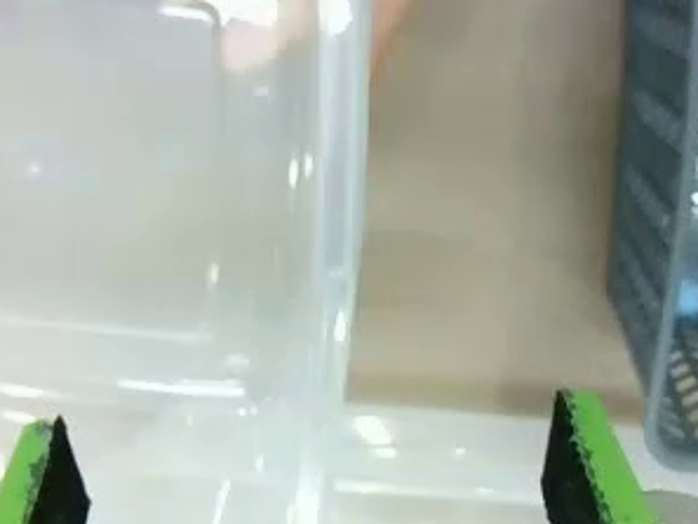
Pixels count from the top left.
the spot at (403, 421) depth (from camera) (centimetres) = 45.1
lens-to-spot at (388, 522) distance (centimetres) = 47.6
estimated 3D distance, the spot at (403, 421) to the spot at (388, 522) (centimetres) = 6.9
the spot at (504, 109) z distance from camera (centimetres) = 38.9
the spot at (520, 522) rearward offset from the spot at (532, 123) (centimetres) = 8.2
dist the spot at (504, 109) to the spot at (377, 433) (centimetres) = 18.4
spatial distance the spot at (407, 233) to the spot at (532, 123) (centimetres) = 8.0
the spot at (377, 433) camera depth (centimetres) = 45.4
